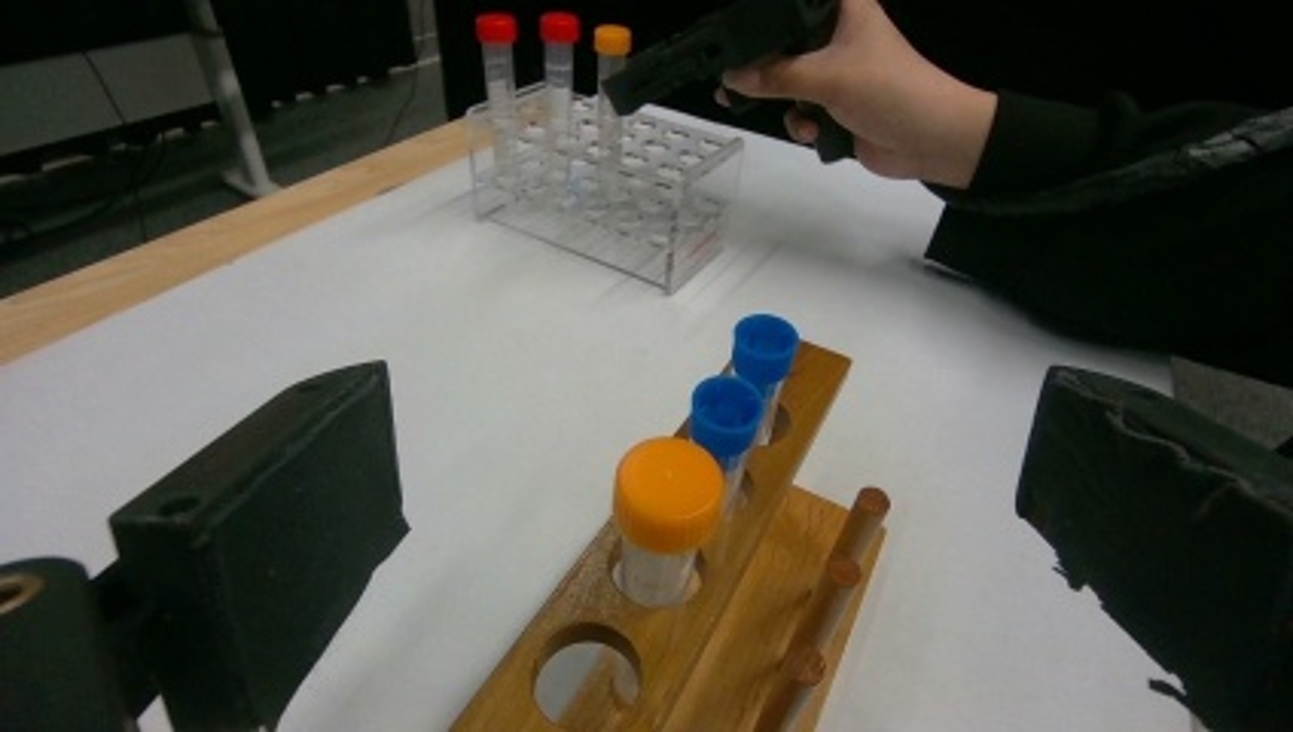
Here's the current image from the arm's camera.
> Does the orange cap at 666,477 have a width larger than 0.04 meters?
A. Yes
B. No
B.
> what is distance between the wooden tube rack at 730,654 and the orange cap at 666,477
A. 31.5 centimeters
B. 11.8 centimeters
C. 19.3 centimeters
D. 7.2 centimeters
B.
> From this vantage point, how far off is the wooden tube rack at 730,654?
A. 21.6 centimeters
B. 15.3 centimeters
A.
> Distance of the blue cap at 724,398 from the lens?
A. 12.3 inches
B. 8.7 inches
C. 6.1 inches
C.
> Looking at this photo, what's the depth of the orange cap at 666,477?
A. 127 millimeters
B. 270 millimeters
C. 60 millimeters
A.
